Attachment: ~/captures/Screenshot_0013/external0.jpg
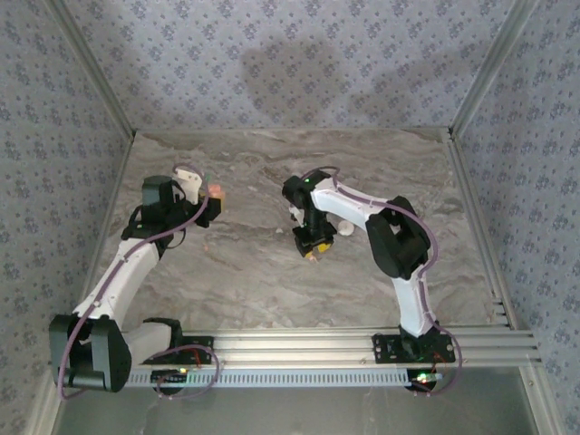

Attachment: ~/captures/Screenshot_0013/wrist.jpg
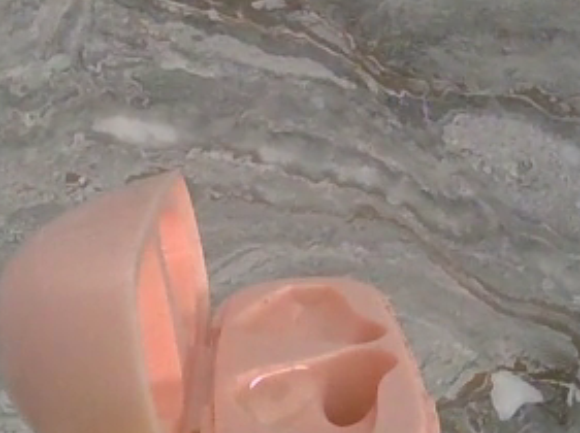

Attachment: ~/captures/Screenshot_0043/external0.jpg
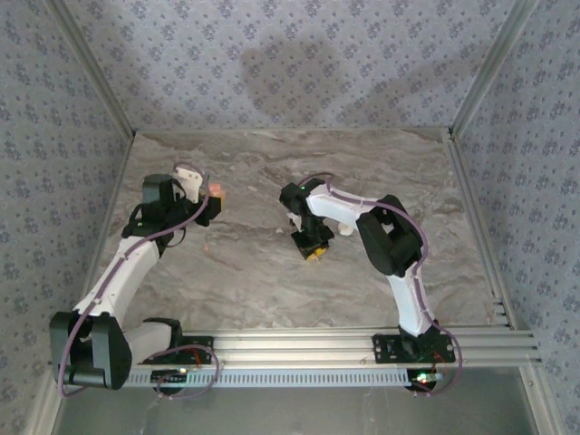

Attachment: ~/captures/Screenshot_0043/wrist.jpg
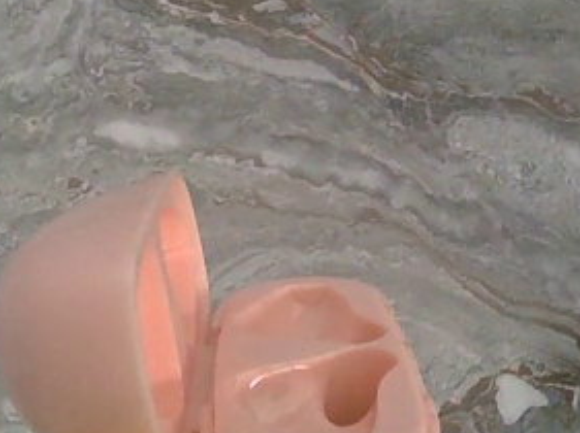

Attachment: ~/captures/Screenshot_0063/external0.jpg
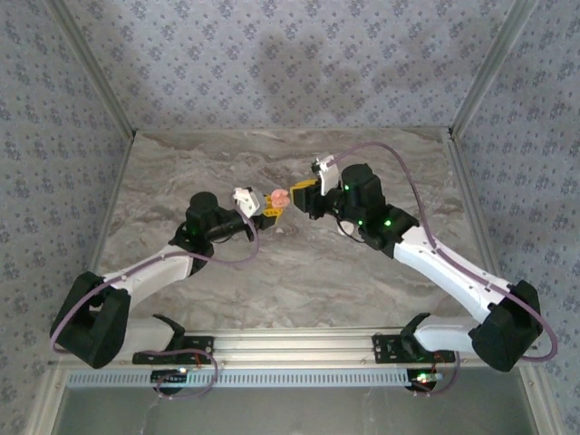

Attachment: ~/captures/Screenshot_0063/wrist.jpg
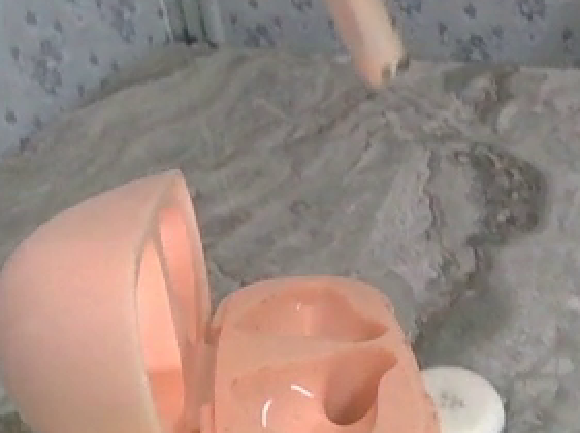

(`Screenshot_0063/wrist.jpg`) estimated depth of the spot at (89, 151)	65.0 centimetres.
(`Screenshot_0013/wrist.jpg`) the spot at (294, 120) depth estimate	34.8 centimetres.
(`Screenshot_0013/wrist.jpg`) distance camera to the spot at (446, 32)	39.8 centimetres.
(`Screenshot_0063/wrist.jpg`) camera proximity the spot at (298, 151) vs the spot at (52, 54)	The spot at (298, 151).
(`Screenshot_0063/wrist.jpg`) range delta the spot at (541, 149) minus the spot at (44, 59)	-16.1 centimetres.
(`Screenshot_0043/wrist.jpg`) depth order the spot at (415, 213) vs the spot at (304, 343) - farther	The spot at (415, 213).
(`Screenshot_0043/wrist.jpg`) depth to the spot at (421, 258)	33.0 centimetres.
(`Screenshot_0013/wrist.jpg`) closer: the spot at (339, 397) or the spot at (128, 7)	The spot at (339, 397).
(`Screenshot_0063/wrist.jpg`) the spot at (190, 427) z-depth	7.2 centimetres.
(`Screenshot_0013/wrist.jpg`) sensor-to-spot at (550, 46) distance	41.2 centimetres.
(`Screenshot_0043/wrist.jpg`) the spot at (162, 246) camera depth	8.3 centimetres.
